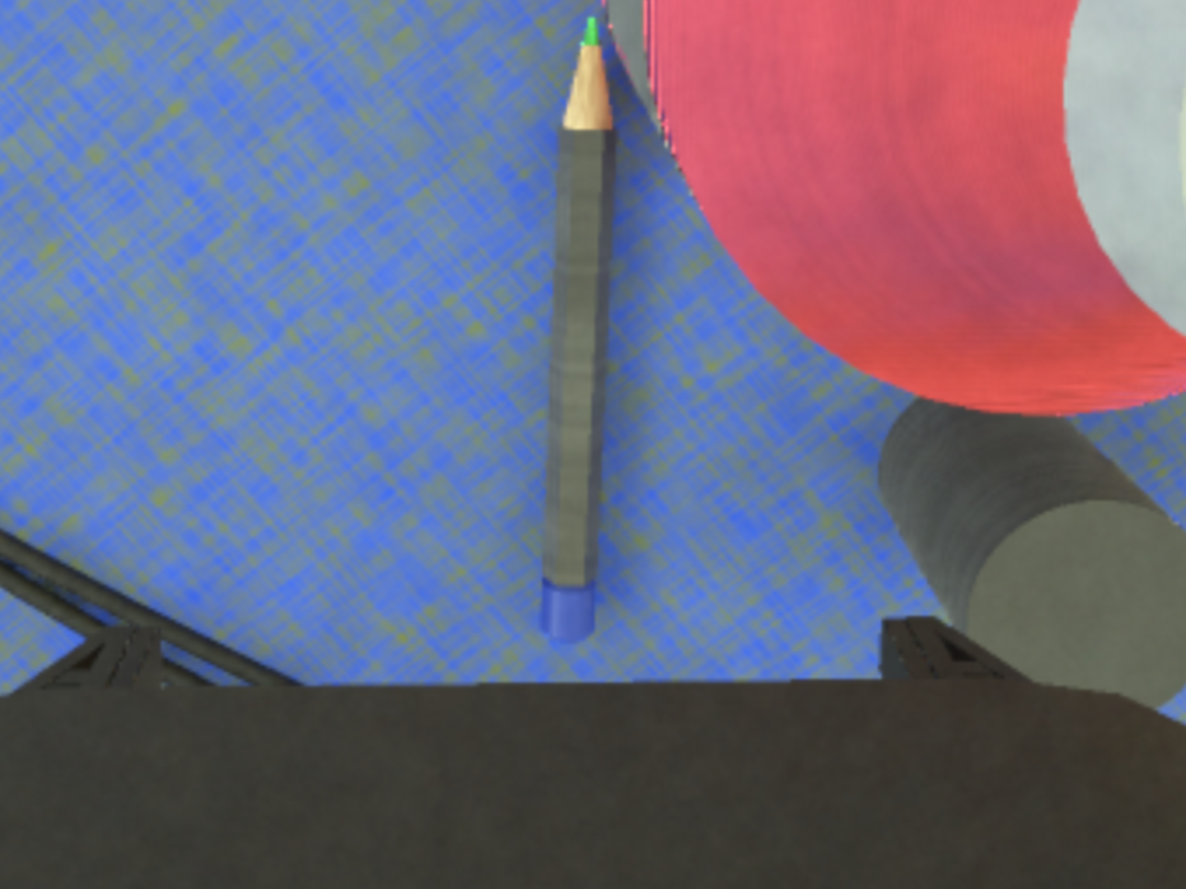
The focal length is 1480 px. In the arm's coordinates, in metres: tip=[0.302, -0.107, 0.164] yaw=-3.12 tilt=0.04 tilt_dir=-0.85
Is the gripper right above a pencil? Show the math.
Pencil: pixel (579, 351)
Where the gripper would land: (532, 355)
Offset right in the picture ≈ 0.008 m
Offset up in the picture ≈ 0.003 m
Picture right, in the arm's axes = (cos(yaw), sin(yaw)) = (cos(-3.12), sin(-3.12)) = (-1.000, -0.022)
Picture up, in the arm's axes = (-sin(yaw), cos(yaw)) = (0.022, -1.000)
Move = offset right × picture right + offset up × picture up = 0.008 × (-1.000, -0.022) + 0.003 × (0.022, -1.000) = (-0.008, -0.003) m
Target = tip + move = (0.302, -0.107) + (-0.008, -0.003) = (0.294, -0.110) m
Distance to move = √((-0.008)² + (-0.003)²) = 0.009 m
Lined up (within 0.02 m)? 0.009 < 0.02, so yes
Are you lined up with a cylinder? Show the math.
Cylinder: pixel (1047, 551)
Where the gripper would land: (532, 355)
Offset right in the picture ≈ 0.069 m
Offset up in the picture ≈ -0.012 m
Picture right, in the arm's axes = (cos(yaw), sin(yaw)) = (cos(-3.12), sin(-3.12)) = (-1.000, -0.022)
Picture up, in the arm's axes = (-sin(yaw), cos(yaw)) = (0.022, -1.000)
Move = offset right × picture right + offset up × picture up = 0.069 × (-1.000, -0.022) + (-0.012) × (0.022, -1.000) = (-0.069, 0.010) m
Target = tip + move = (0.302, -0.107) + (-0.069, 0.010) = (0.233, -0.097) m
Distance to move = √((-0.069)² + 0.010²) = 0.070 m
Lined up (within 0.02 m)? 0.070 ≥ 0.02, so no
